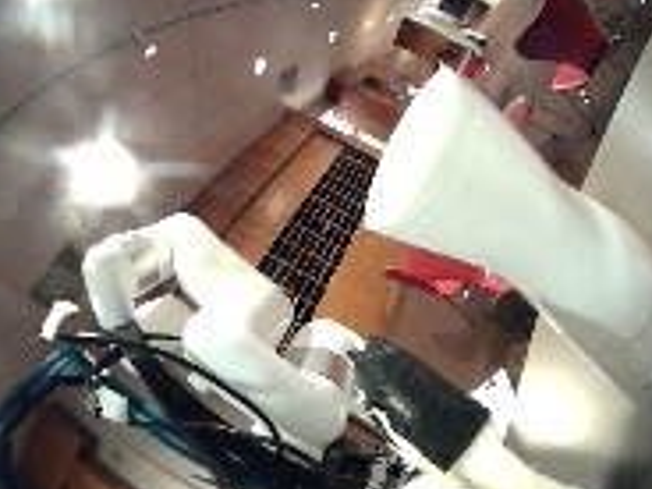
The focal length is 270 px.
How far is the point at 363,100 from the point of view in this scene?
5.154 m

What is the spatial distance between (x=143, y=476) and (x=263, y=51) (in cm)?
554.6

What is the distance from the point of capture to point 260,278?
1.106 feet

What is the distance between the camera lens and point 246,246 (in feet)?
11.600

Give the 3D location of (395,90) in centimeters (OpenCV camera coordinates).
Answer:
(149.9, -340.2, 540.8)

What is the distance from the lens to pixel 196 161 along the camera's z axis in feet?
11.303

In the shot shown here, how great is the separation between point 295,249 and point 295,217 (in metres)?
0.519

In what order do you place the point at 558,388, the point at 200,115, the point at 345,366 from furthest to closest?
the point at 200,115, the point at 345,366, the point at 558,388

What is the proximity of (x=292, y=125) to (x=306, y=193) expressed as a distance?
5.276ft

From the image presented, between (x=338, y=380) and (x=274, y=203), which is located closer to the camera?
(x=338, y=380)

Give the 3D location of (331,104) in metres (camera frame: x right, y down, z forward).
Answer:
(0.118, -3.102, 5.629)

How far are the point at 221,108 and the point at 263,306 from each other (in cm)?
381.2

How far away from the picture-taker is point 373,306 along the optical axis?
130.02 inches

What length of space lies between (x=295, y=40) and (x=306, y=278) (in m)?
3.705

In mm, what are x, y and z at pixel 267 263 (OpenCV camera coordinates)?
(-782, 254, 3548)

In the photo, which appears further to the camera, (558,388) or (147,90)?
(147,90)

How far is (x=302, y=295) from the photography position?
3.431 metres

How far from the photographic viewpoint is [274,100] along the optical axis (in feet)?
14.092

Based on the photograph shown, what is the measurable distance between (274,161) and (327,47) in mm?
2635

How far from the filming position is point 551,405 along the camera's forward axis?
0.189 meters

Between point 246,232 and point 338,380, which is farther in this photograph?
point 246,232

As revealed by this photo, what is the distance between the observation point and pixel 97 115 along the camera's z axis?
1.811 metres

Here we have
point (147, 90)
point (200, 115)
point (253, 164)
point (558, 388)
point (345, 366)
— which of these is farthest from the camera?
point (253, 164)
